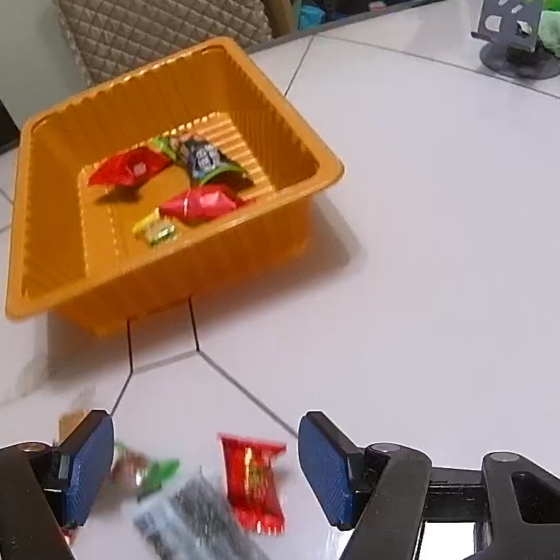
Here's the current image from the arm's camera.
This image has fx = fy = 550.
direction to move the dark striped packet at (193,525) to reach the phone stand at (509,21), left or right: right
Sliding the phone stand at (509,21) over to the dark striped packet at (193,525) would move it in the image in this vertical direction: down.
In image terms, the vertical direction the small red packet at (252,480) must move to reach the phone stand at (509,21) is up.
